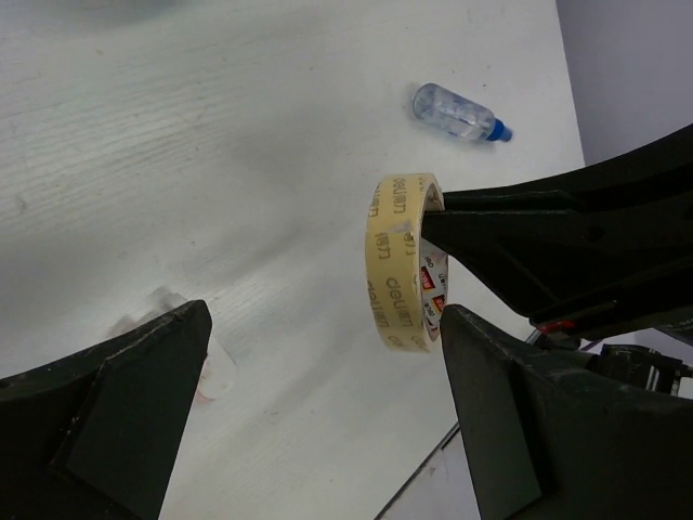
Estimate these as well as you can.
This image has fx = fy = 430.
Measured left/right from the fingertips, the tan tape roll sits 0.03 meters right.
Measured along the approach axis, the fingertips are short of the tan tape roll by 0.01 meters.
